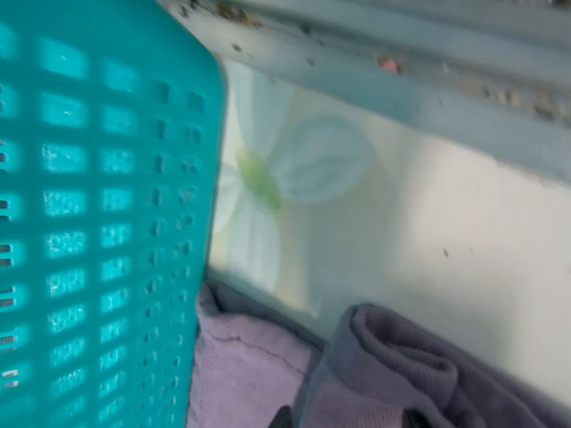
How far would I have to move to get from point (127, 6) to point (328, 16) in a straight line, in centimeters? A rough figure will do.
That's roughly 7 centimeters.

Estimate the camera's range to point (161, 113). Give it in centimeters. A rough figure will do.
11 centimeters from the camera.

What distance is point (471, 192) from the camera at, in centimeters? A rough figure will do.
It's roughly 8 centimeters from the lens.

how far point (84, 252) from point (266, 270)
Give it in centimeters. A rough figure will do.
Best guess: 6 centimeters.

